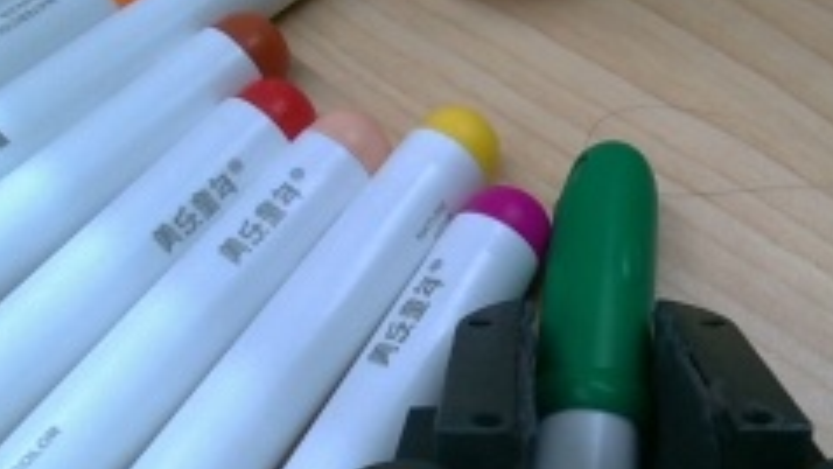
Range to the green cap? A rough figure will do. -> 10 centimeters.
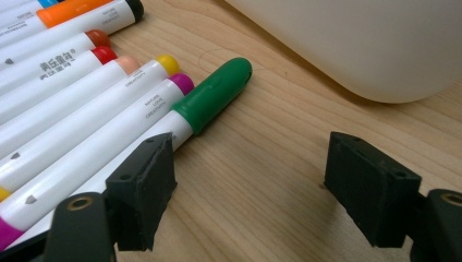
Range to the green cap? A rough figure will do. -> 11 centimeters.
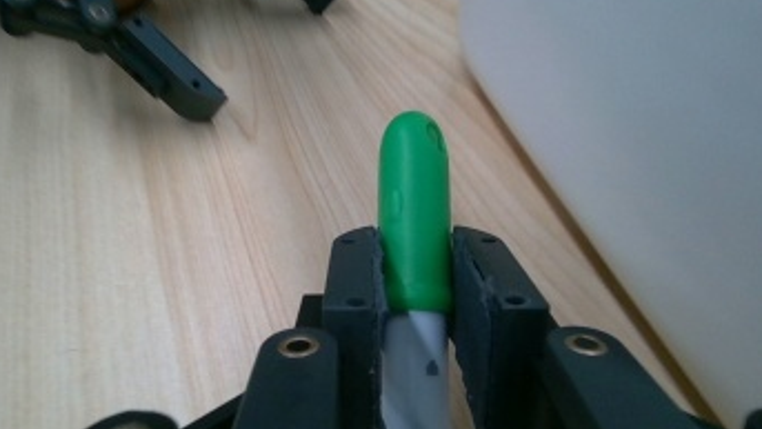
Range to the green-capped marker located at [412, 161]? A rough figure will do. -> 12 centimeters.
